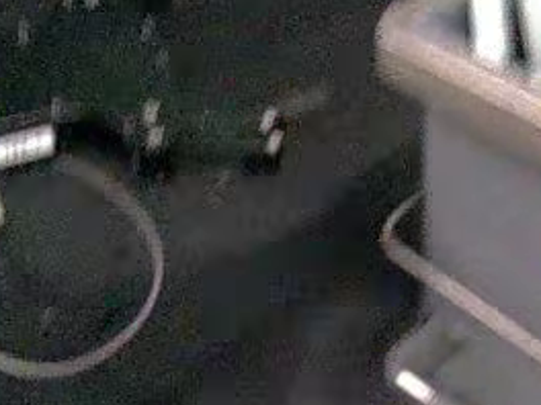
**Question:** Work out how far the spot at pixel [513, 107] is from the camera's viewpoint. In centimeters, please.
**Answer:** Roughly 20.0 centimeters.

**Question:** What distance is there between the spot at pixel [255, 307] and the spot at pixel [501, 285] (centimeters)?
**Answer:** Roughly 14.7 centimeters.

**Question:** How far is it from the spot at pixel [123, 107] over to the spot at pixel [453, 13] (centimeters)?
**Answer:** Roughly 12.9 centimeters.

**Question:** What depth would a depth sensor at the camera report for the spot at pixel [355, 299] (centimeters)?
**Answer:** Roughly 37.3 centimeters.

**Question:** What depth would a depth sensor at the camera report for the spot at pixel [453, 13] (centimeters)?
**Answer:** Roughly 23.6 centimeters.

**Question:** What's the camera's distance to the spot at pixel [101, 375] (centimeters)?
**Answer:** Roughly 35.8 centimeters.

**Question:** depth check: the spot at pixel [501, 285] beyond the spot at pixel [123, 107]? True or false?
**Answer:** False.

